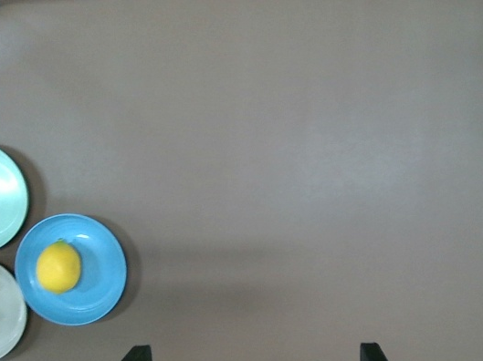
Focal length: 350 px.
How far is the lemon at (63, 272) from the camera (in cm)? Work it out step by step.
Actual size ≈ 7.6 cm
Endpoints: (42, 252), (75, 284)
Size in the image = √((75 − 42)² + (284 − 252)²) = 46 px
Depth = focal length × actual size / size in the image = 350 × 7.6 / 46 = 57.8 cm
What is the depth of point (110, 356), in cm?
64.5
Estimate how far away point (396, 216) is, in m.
0.601
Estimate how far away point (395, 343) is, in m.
0.616
